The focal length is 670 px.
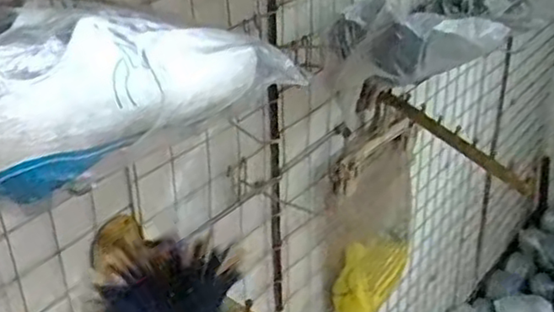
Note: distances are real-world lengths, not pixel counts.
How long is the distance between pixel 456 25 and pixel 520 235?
1435 millimetres

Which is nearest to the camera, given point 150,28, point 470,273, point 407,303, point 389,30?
point 150,28

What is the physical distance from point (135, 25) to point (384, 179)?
82.8 centimetres

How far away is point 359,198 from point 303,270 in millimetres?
225

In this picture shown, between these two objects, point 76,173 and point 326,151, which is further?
point 326,151

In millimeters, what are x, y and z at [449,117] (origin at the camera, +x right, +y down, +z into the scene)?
(372, -83, 1476)

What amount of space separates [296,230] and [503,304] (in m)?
1.084

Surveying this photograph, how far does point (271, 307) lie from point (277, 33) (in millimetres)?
424

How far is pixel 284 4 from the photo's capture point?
834 mm

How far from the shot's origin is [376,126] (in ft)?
3.629

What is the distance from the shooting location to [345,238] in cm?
108.7

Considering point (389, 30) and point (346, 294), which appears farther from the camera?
point (346, 294)

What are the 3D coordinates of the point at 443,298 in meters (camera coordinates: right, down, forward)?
(0.425, 0.363, 1.739)

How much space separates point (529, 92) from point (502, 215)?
36.8cm

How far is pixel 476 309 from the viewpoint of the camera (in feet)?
5.979

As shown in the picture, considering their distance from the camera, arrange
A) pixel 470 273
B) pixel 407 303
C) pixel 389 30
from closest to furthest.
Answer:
pixel 389 30, pixel 407 303, pixel 470 273

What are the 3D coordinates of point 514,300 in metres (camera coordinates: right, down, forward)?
(0.652, 0.397, 1.883)

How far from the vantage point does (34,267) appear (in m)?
0.628

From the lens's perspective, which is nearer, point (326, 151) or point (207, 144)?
point (207, 144)

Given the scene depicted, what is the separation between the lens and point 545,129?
2163mm

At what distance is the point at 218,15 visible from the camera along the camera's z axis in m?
0.741

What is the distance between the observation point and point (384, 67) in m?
0.771

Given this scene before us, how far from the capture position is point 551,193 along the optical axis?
213.4 centimetres
